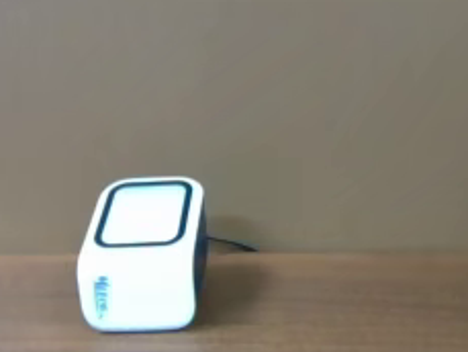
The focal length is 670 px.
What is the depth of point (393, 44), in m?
0.562
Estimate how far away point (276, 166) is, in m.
0.618
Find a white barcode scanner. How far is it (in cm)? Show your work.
Location: (142, 265)
Edges: (80, 254), (205, 254)
Apparent span = 205 - 80 = 125 px
True span ≈ 9.6 cm
Distance = focal length · true span / apparent span = 670 · 9.6 / 125 = 51.5 cm
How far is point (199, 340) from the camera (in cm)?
50.7
